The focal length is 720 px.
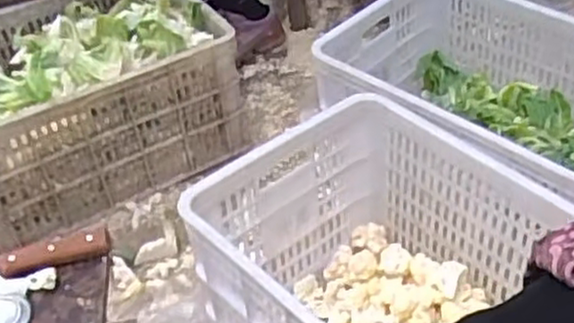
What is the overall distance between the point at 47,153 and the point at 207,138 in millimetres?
301

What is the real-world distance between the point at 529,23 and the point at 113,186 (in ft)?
2.68

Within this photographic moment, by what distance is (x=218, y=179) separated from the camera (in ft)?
3.11

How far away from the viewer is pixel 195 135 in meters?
1.41

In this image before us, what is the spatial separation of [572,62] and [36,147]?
0.93m

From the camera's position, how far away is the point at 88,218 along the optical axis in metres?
1.37

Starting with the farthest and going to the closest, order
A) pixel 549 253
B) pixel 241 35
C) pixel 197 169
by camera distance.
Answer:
pixel 241 35 → pixel 197 169 → pixel 549 253

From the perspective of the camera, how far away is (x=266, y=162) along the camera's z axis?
3.298 feet

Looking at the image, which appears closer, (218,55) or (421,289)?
(421,289)

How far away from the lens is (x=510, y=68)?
51.93 inches

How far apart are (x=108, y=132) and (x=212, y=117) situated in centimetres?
20.2

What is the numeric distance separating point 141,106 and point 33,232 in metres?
0.29

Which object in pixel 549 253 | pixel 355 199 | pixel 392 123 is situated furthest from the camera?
pixel 355 199

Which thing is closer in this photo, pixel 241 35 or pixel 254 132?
pixel 254 132

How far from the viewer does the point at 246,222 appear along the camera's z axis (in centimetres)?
103.6

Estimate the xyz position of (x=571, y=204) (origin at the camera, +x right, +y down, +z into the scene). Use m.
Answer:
(0.374, 0.057, 0.907)

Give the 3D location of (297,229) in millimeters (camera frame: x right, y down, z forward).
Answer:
(18, 104, 1111)

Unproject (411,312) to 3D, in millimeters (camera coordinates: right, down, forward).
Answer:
(177, 215, 1013)

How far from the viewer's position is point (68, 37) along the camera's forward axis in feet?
4.58

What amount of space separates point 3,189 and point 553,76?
969 mm

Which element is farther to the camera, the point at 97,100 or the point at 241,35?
the point at 241,35

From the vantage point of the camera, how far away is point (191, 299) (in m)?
1.13

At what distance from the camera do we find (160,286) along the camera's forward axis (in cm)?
122.2
